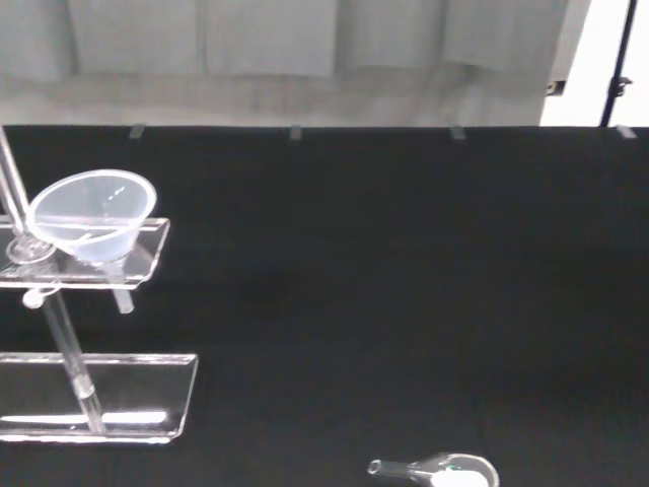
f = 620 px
Input: camera to the funnel at (92, 213) distance pls
Report lengths in millimeters. A rough figure will do.
Output: About 482 millimetres
Input: camera to the surface at (200, 32) distance pls
Report lengths in millimeters. A rough figure will do.
Output: About 1080 millimetres
Input: camera to the surface at (544, 170) distance pls
Report lengths in millimeters. A rough figure will do.
Output: About 929 millimetres
Input: camera to the surface at (322, 76) distance pls
Report lengths in millimeters. A rough figure will do.
Output: About 1150 millimetres
